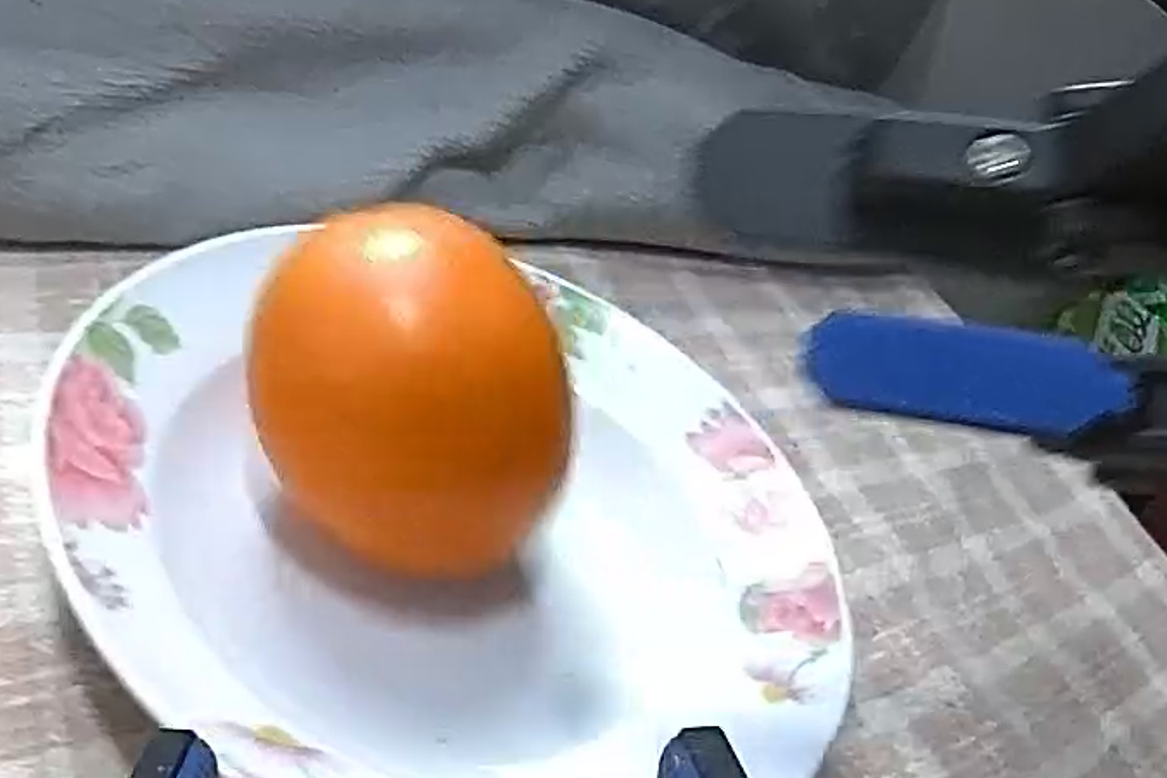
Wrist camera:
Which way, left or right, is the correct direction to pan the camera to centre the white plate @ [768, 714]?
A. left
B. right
B
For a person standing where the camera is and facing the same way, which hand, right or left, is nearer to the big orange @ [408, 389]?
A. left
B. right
A
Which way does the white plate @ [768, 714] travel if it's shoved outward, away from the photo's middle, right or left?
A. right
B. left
A
